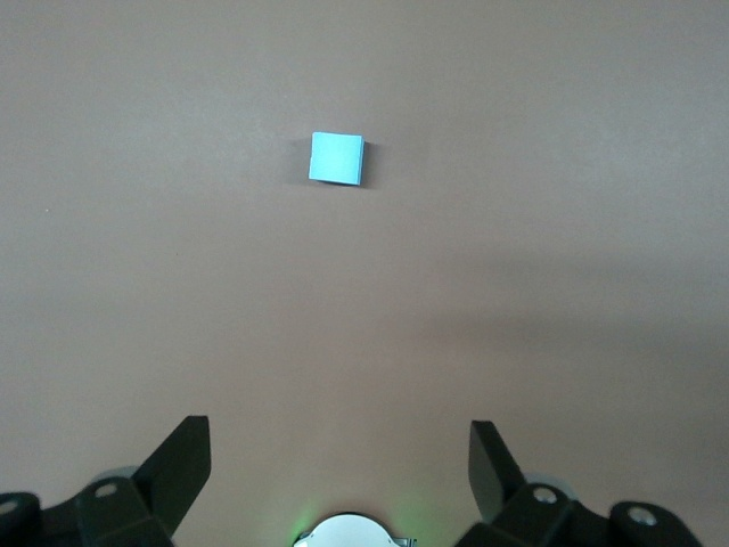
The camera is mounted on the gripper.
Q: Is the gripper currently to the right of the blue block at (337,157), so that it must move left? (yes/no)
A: Yes.
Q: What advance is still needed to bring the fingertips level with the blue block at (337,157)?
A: The axial distance from the jaws to the blue block at (337,157) is 398 millimetres.
